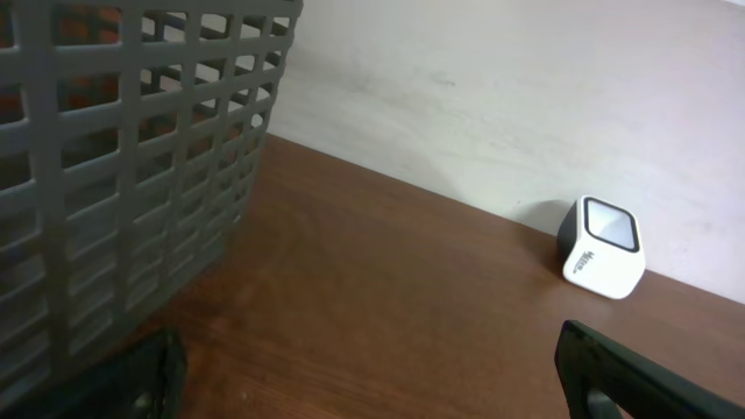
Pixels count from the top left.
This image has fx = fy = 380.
Prompt: Suppose you drive the end effector forward by 20 cm. Would you still come up short of the grey plastic lattice basket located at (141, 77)?
Response: No

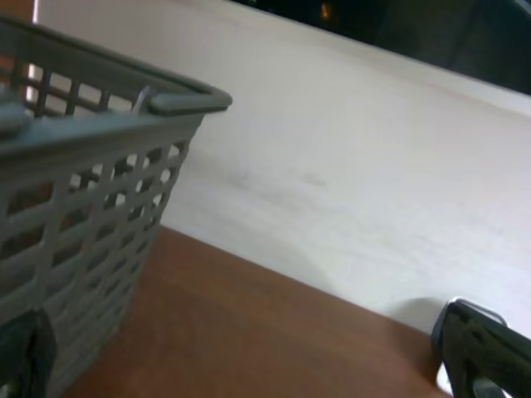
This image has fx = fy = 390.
Prompt: Suppose you drive the end effector forward by 10 cm. Would you still come up short of the grey plastic lattice basket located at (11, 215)?
Response: No

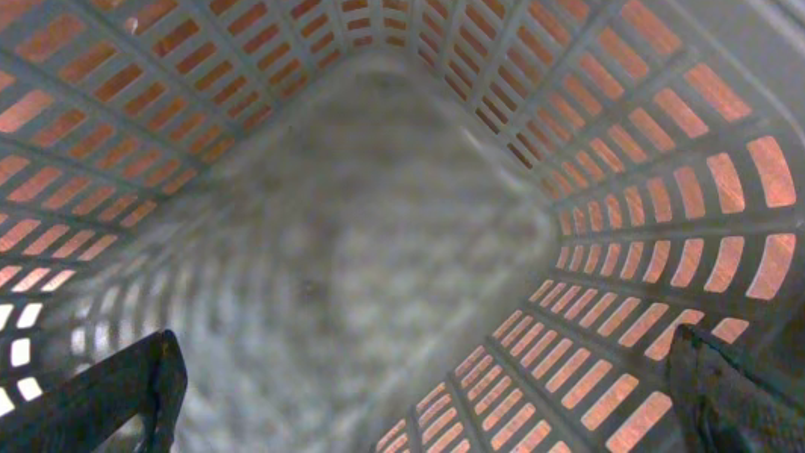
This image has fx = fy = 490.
Prompt: Suppose you drive the end effector forward by 24 cm. Would you still come up short of the grey plastic lattice basket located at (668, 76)?
Response: No

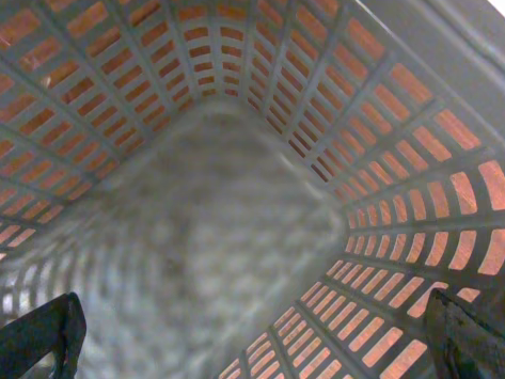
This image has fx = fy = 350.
Prompt: Suppose you drive the end effector forward by 20 cm. Would you still come up short of the grey plastic lattice basket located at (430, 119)?
Response: No

